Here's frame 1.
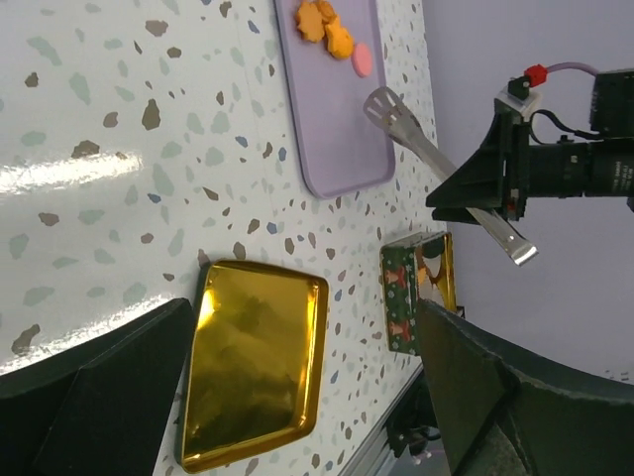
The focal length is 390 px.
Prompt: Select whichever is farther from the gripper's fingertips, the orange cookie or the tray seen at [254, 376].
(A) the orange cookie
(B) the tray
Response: A

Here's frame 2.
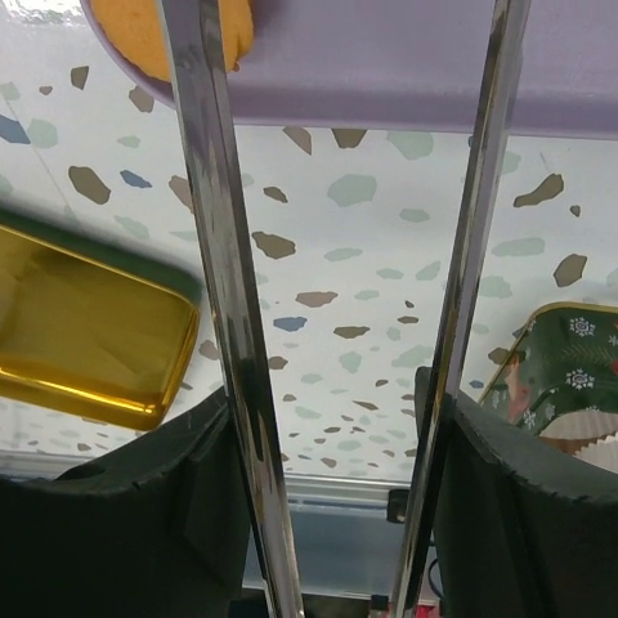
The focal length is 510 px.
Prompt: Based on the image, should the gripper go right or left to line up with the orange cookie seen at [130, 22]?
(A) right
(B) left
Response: B

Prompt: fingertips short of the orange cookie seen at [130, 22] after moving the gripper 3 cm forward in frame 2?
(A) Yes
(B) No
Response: A

